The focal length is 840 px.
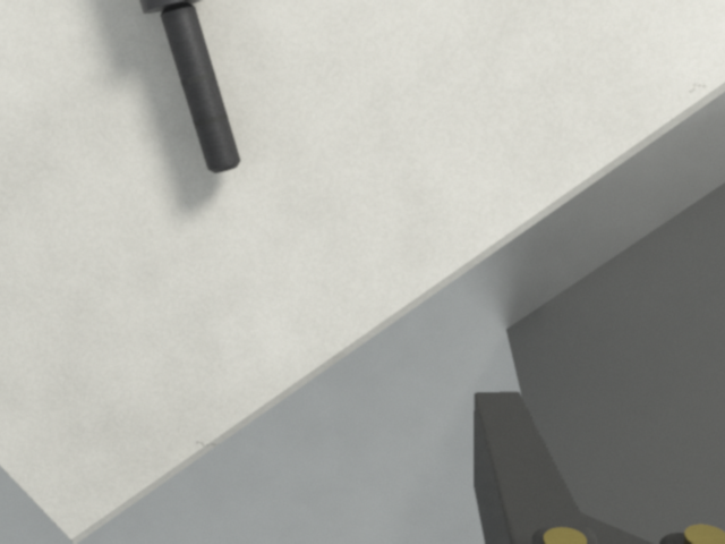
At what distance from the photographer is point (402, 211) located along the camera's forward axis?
163mm

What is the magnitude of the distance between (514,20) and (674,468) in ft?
1.642

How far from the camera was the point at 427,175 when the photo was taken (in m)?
0.160

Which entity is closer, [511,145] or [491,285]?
[511,145]

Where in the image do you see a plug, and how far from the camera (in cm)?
[197, 81], 15.0 cm

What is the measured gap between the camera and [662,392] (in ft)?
2.192

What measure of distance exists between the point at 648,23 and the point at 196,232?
0.093 meters

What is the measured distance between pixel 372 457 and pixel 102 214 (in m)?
0.943

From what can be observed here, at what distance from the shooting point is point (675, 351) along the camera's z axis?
0.706 meters

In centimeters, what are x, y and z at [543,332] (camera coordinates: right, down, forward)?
(20.0, 6.7, 92.9)

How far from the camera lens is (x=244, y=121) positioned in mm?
160

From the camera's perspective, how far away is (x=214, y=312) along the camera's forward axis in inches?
6.77

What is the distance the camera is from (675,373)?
678 mm

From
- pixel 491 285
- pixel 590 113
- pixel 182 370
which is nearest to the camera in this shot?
pixel 590 113

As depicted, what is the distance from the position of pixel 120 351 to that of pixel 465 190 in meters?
0.078

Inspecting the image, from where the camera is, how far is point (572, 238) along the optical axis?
974 millimetres

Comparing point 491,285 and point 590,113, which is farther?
point 491,285

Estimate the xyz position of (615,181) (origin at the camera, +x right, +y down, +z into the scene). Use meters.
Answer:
(0.288, -0.102, 0.952)
